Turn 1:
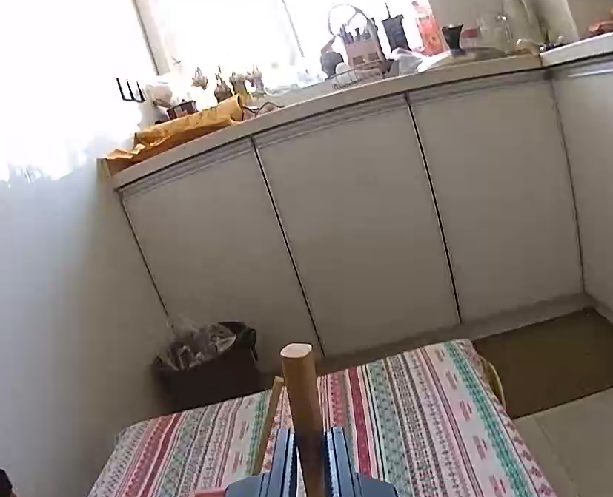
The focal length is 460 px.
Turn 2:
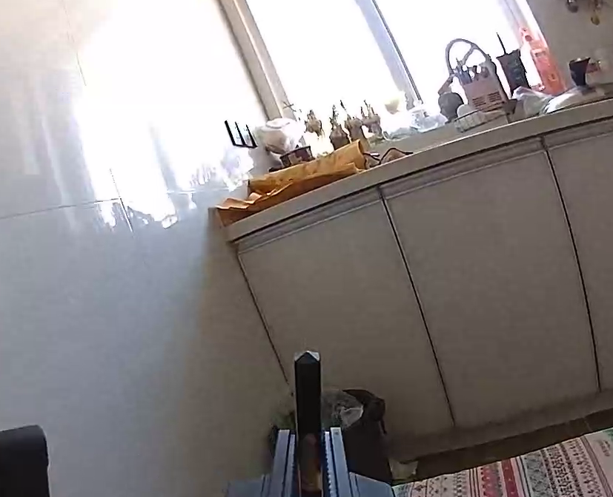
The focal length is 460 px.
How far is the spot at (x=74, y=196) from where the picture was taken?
~703 millimetres
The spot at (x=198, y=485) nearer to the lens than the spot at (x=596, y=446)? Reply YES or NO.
NO
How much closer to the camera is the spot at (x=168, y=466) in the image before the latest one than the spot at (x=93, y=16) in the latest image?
320 millimetres
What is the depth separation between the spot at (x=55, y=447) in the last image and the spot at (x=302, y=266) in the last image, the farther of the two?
~611 millimetres
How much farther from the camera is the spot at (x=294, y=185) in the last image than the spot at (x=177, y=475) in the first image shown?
519 millimetres
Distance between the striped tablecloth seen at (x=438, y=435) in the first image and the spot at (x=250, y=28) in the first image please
~1684 millimetres
